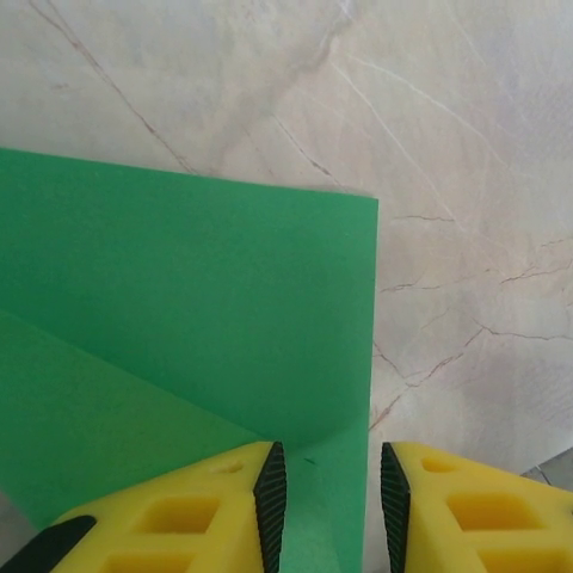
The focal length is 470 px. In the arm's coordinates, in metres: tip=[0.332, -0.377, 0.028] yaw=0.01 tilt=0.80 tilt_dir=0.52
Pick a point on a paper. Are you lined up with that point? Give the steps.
Paper: at (221, 291)
Spot straight below the gripper: (299, 449)
Gap right in the image ≈ -0.018 m
Gap up in the image ≈ 0.035 m
Image right, in the arm's axes = (cos(yaw), sin(yaw)) = (cos(0.01), sin(0.01)) = (1.000, 0.010)
Image up, in the arm's axes = (-sin(yaw), cos(yaw)) = (-0.010, 1.000)
Move = gap right × image right + gap up × image up = -0.018 × (1.000, 0.010) + 0.035 × (-0.010, 1.000) = (-0.018, 0.035) m
New position = tip + move = (0.332, -0.377) + (-0.018, 0.035) = (0.314, -0.342) m
Distance to move = √((-0.018)² + 0.035²) = 0.039 m
Lined up (within 0.02 m)? 0.039 ≥ 0.02, so no
